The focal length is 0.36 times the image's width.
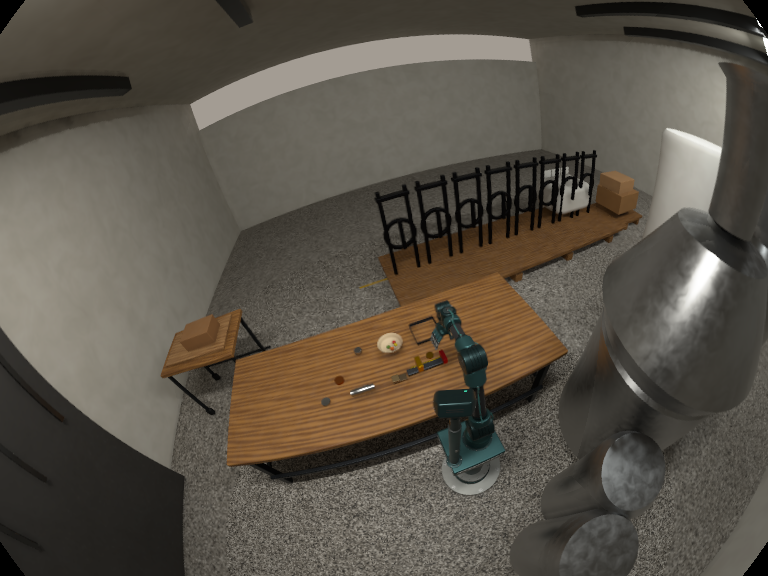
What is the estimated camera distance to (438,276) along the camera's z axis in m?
3.440

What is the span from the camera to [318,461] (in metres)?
2.142

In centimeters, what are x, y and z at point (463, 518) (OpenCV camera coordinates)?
(60.4, 175.2, 153.5)

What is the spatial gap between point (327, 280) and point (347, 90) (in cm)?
513.8

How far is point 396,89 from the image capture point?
6.027 metres

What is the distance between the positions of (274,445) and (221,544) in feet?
5.207

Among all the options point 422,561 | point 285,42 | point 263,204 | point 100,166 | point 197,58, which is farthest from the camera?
point 263,204

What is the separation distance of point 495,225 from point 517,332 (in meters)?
2.754

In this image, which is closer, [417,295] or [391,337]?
[391,337]

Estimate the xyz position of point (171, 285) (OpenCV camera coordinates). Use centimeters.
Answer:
(-338.1, -4.0, 351.3)

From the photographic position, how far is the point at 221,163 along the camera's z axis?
5985 mm

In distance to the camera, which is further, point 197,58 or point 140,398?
point 197,58

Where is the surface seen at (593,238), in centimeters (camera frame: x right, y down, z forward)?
(318.3, -75.2, 333.1)

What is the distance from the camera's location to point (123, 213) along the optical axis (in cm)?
256.5

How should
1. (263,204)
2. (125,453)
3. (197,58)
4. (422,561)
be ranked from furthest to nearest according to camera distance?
(263,204), (197,58), (125,453), (422,561)

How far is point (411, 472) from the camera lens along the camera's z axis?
193.5 centimetres

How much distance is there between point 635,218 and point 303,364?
19.139 ft

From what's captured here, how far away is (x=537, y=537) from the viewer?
2.832 feet

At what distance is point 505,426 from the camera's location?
204.4 cm

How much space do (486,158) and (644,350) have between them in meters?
8.394

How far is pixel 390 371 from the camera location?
182.9 centimetres

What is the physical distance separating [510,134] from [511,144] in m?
0.352
